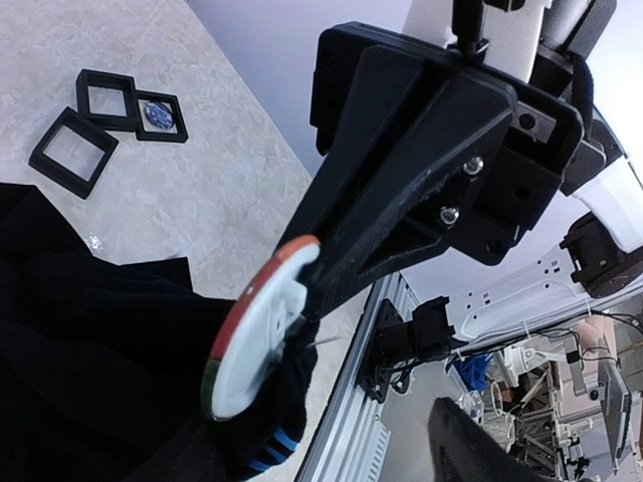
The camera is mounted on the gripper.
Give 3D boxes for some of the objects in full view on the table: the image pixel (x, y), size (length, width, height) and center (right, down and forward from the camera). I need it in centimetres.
black square frame: [69, 117], [7.4, 7.2, 1.8], [-23.7, -8.3, 26.7] cm
black square frame: [87, 77], [7.6, 7.4, 2.0], [-23.5, -15.0, 31.4] cm

